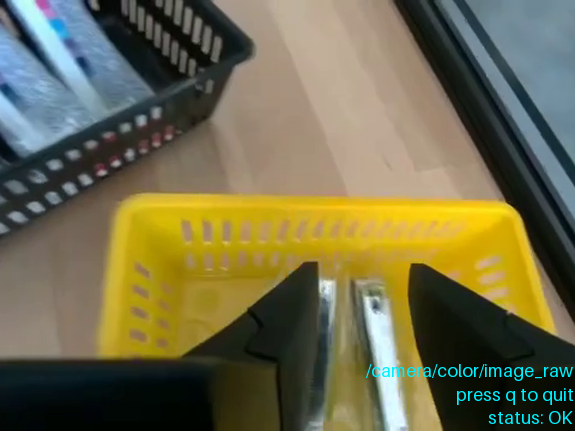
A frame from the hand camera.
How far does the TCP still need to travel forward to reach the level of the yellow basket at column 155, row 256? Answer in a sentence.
The forward distance from the fingertips along the gripper's axis to the yellow basket at column 155, row 256 is 0.027 meters.
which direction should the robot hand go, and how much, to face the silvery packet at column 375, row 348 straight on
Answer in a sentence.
Lining up the fingers on the silvery packet at column 375, row 348 means moving them 0.009 meters to the right and 0.058 meters down.
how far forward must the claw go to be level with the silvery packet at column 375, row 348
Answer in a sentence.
To be level with the silvery packet at column 375, row 348, the gripper must still advance 0.041 meters.
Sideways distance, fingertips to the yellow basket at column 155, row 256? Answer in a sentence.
The TCP must translate sideways to align with the yellow basket at column 155, row 256, by 0.073 meters to the left.
